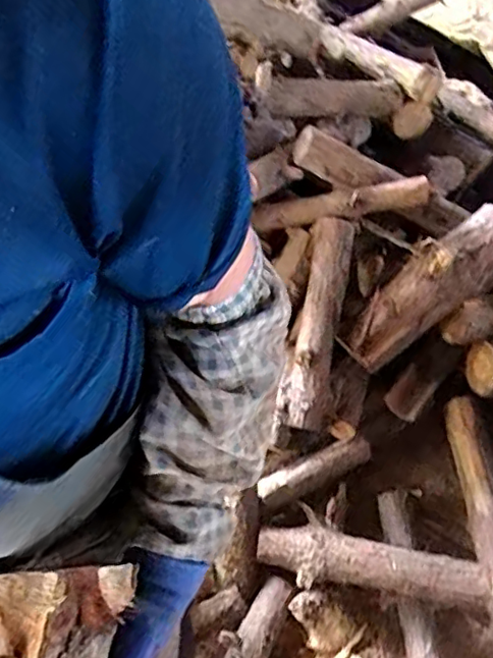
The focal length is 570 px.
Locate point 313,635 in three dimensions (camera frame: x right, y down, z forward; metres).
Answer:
(0.145, 0.664, 1.222)

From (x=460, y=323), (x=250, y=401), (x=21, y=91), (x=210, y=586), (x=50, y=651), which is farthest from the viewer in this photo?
(x=460, y=323)

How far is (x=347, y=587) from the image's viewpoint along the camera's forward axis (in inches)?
49.36

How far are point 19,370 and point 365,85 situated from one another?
1.43 m

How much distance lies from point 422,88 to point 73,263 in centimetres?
152.3

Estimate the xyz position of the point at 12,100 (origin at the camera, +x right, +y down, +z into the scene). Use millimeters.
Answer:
(-67, -66, 173)

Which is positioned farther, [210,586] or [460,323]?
[460,323]

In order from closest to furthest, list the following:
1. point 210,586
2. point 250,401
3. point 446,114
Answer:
point 250,401, point 210,586, point 446,114

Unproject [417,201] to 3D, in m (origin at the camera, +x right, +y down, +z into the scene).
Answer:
(0.414, -0.309, 1.376)

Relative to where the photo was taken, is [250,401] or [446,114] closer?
[250,401]

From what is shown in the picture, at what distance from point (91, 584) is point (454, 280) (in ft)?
3.79

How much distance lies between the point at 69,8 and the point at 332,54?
1569mm

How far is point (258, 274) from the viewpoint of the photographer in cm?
41.1

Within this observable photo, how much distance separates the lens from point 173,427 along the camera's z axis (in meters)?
0.43

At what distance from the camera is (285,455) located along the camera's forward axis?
1.47 metres

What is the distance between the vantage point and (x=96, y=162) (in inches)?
7.69

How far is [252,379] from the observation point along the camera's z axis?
0.43 m

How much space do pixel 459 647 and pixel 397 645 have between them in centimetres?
14.7

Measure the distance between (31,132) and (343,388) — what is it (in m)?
1.33

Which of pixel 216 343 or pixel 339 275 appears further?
pixel 339 275

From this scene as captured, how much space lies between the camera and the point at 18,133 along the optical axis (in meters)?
0.18

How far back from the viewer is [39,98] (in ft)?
0.57

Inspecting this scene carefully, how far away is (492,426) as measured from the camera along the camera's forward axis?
1.51 meters
